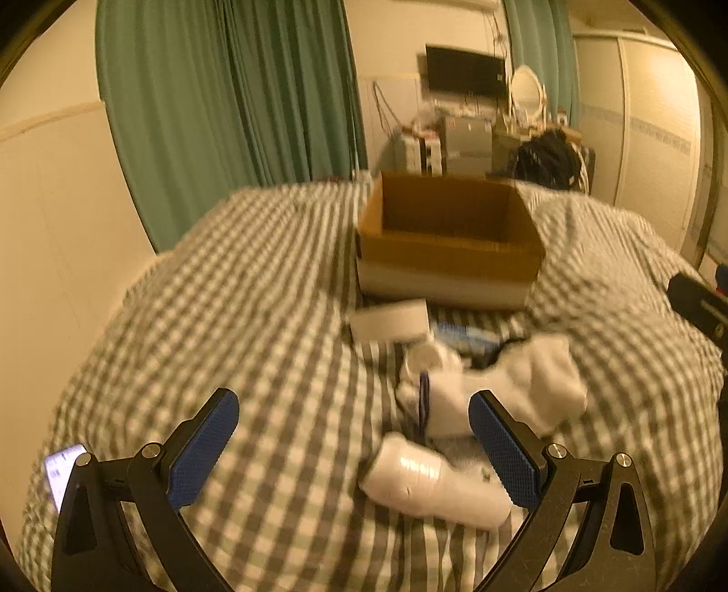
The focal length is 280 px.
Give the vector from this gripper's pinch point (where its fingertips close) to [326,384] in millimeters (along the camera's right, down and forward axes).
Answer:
(-21, 24, 88)

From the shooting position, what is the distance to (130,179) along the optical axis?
601 mm

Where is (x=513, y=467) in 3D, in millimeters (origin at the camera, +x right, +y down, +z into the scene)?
(49, 48, 65)

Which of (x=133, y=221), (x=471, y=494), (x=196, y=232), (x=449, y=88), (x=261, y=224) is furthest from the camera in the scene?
(x=449, y=88)

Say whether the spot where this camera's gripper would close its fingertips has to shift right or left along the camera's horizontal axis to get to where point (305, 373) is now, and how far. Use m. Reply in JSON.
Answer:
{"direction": "left", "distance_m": 0.038}

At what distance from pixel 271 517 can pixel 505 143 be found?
236.5 centimetres

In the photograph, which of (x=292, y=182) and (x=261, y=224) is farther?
(x=292, y=182)

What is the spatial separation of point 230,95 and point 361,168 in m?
1.201

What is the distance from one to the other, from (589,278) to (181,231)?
1240 millimetres

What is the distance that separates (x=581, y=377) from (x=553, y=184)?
138.3cm

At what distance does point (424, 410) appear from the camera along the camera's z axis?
190 millimetres

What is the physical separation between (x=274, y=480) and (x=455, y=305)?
0.926 ft

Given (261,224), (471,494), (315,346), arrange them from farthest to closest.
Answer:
(261,224) > (315,346) > (471,494)

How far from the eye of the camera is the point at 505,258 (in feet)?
0.868

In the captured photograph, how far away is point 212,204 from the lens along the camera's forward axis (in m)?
1.194

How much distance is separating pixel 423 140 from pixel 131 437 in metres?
1.941

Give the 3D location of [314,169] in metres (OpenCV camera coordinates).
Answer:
(-0.322, -1.166, 2.099)

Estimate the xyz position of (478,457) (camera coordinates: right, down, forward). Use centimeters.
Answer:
(9.6, 11.2, 17.6)

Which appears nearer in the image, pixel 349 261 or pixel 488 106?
pixel 349 261

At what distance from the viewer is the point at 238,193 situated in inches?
16.64

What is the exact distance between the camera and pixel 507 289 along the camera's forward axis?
0.293 meters

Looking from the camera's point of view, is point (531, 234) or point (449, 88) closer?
point (531, 234)

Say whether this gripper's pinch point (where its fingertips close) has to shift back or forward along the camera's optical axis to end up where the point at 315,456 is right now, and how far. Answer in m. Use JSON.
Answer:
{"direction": "forward", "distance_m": 0.033}

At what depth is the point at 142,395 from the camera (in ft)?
0.544

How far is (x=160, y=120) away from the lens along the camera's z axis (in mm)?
713

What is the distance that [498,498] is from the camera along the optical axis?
0.130 m

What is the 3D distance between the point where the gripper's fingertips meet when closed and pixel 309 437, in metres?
0.071
